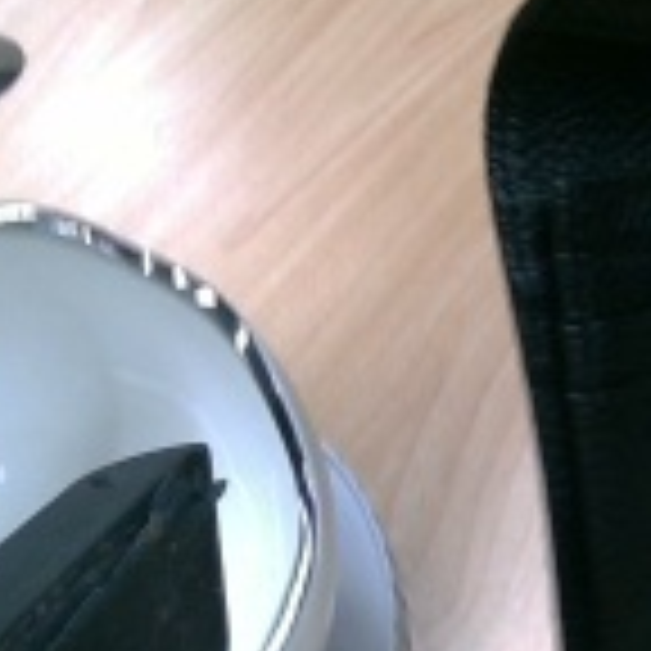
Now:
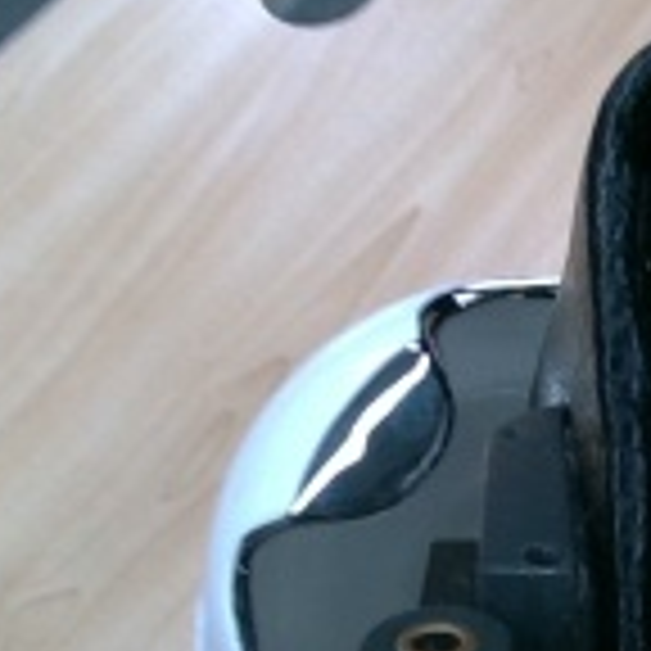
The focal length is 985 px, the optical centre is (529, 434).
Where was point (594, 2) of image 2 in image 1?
[240, 63]
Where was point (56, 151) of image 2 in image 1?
out of view
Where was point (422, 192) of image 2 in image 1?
hidden
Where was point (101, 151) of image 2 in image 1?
out of view
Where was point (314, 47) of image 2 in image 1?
out of view
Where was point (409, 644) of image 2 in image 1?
on the gripper
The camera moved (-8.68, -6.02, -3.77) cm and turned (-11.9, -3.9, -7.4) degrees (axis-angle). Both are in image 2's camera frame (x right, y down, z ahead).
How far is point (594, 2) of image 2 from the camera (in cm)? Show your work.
Match in image 1: (240, 63)
Lens distortion: small
Without the rotation = (240, 63) rotated by (11.9, 3.9, 7.4) degrees = (352, -220)
Shift in x = 352 - 594 = -242 px
Pixels from centre = 352 - 529 = -177 px
Depth = (focal length * move right - pixels from centre * move ahead) / shift = (985 * (-8.68) - (-177) * (-3.77)) / (-242) = (-8549.8 - 667.29) / (-242) = -9217.09 / (-242) = 38.1 cm
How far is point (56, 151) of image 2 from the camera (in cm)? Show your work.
Match in image 1: out of view, so can't triangulate
Estimated depth ≈ 36.7 cm
